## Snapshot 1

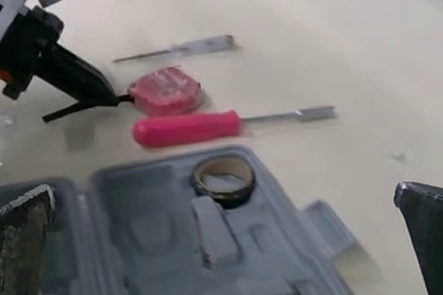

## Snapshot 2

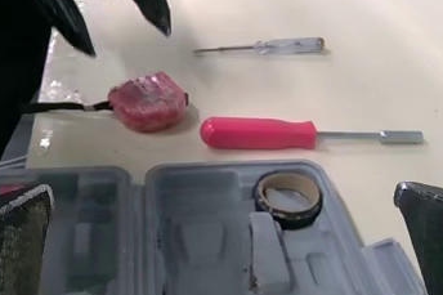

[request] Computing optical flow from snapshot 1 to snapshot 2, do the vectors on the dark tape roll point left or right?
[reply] Right
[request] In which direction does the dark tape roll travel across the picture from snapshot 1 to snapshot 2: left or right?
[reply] Right
